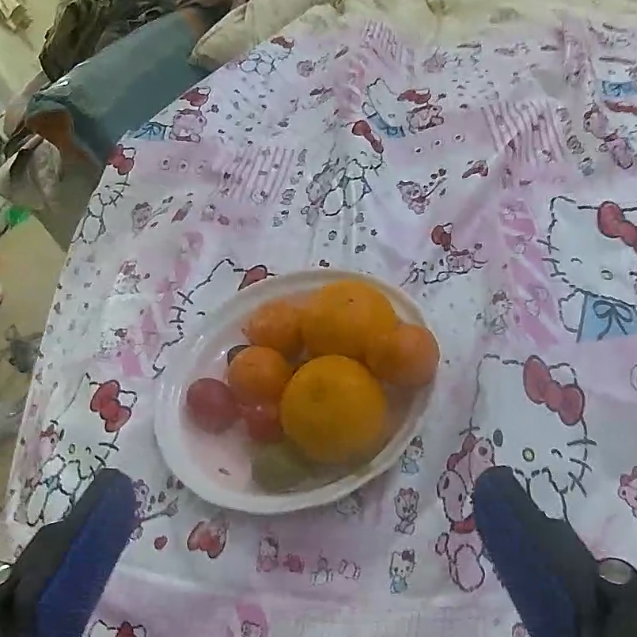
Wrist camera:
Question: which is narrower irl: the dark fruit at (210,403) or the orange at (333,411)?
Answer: The dark fruit.

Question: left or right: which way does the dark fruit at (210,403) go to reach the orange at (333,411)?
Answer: Right.

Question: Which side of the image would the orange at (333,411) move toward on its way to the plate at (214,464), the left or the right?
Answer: Left.

